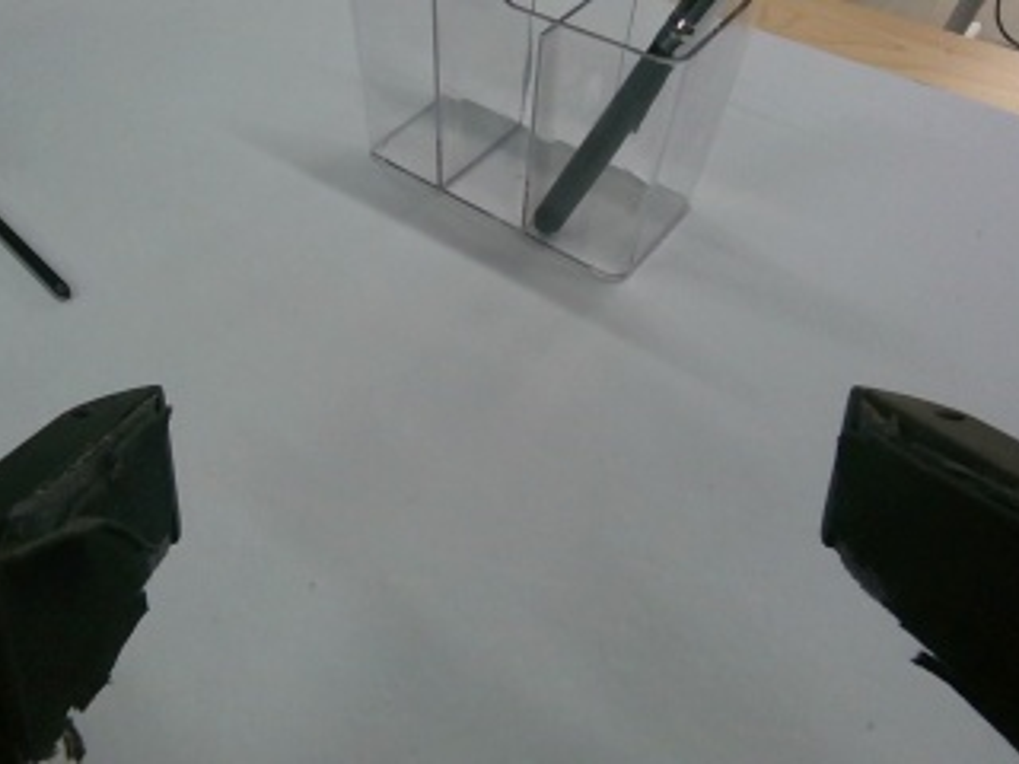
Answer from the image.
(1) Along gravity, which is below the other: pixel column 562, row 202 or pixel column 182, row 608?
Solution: pixel column 182, row 608
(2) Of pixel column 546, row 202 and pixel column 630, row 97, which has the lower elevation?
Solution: pixel column 546, row 202
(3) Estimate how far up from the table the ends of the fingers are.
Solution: 3.6in
